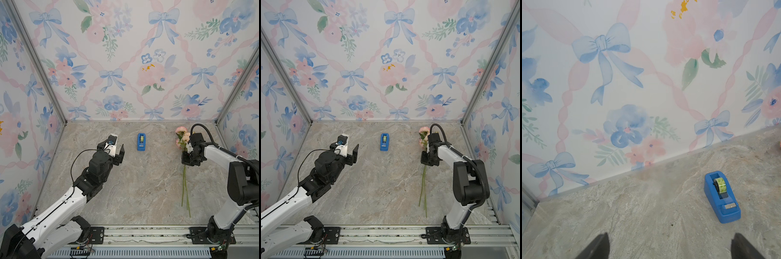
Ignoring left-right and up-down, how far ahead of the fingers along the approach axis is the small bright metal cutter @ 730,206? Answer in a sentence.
To be level with the small bright metal cutter @ 730,206, the gripper must still advance 8.2 inches.

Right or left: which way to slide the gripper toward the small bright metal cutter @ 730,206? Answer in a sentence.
The lateral correction needed for the small bright metal cutter @ 730,206 is to the right.

